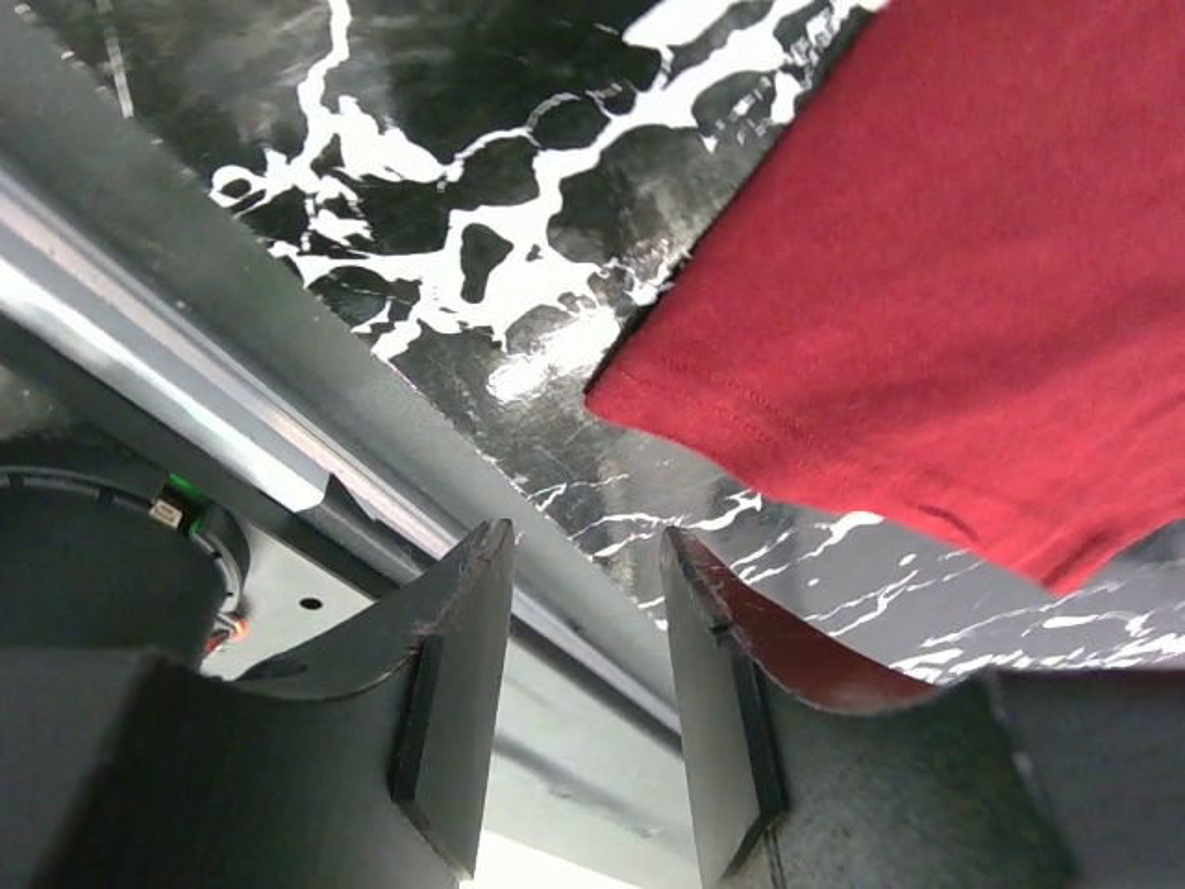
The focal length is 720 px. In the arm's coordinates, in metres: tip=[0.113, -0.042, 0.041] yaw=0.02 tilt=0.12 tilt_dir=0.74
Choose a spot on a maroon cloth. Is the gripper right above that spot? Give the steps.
Maroon cloth: pixel (923, 328)
Going straight down, the gripper lands at: (574, 425)
Error right in the image ≈ 0.078 m
Error up in the image ≈ 0.027 m
Image right, in the arm's axes = (cos(yaw), sin(yaw)) = (cos(0.02), sin(0.02)) = (1.000, 0.020)
Image up, in the arm's axes = (-sin(yaw), cos(yaw)) = (-0.020, 1.000)
Move = error right * image right + error up * image up = 0.078 * (1.000, 0.020) + 0.027 * (-0.020, 1.000) = (0.077, 0.029) m
Goal = tip + move = (0.113, -0.042) + (0.077, 0.029) = (0.190, -0.013) m
Distance to move = sqrt(0.077^2 + 0.029^2) = 0.082 m
Lined up (within 0.02 m)? 0.082 >= 0.02, so no
